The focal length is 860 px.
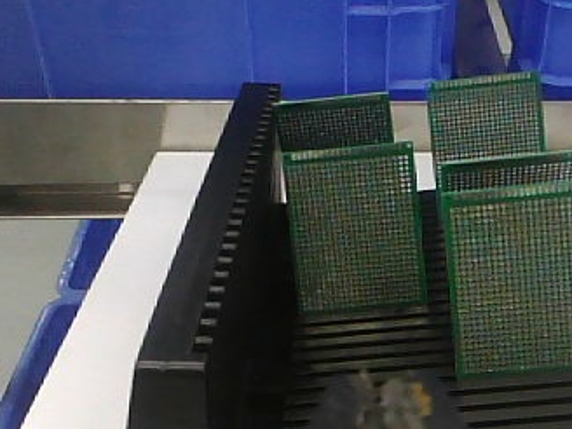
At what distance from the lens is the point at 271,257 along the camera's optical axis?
369 mm

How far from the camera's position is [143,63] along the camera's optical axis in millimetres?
576

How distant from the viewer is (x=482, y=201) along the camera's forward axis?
31.8 cm

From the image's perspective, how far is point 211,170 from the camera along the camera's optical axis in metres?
0.354

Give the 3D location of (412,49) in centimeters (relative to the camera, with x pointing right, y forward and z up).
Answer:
(8.2, 55.4, 10.7)

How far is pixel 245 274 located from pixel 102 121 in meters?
0.323

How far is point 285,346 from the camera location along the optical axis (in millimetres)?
351

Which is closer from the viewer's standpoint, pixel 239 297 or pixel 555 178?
pixel 239 297

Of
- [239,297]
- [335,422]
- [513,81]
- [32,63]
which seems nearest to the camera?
[335,422]

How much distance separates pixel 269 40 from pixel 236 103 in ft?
0.473

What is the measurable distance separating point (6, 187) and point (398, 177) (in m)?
0.366

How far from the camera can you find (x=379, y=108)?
0.426 metres

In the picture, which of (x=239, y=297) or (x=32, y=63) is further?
(x=32, y=63)

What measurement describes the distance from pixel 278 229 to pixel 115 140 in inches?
9.62

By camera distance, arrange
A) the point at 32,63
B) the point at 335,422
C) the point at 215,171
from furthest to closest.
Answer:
the point at 32,63 → the point at 215,171 → the point at 335,422

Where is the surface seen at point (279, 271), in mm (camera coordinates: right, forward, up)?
(-3, 383, -25)

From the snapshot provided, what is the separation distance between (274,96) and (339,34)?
13.8 cm

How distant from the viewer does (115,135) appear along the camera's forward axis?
0.599m

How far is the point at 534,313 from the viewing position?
12.63 inches

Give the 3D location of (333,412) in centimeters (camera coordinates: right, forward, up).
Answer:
(0.6, 9.9, -2.3)

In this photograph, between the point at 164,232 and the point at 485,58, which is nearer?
the point at 164,232

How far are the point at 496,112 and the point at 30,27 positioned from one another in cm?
30.8

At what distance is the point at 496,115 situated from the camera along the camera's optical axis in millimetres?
419
